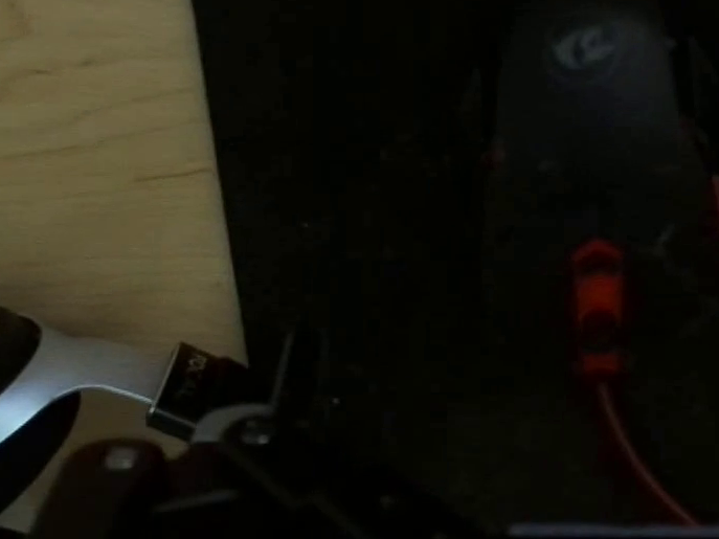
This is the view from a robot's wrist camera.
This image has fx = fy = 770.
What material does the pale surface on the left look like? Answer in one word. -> Wood
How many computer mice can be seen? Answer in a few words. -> Just one mouse
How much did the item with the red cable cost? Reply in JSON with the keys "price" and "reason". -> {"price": null, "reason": "The photo doesn't show what it cost."}
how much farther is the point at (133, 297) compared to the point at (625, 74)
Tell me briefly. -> Around 10.6 cm, I think.
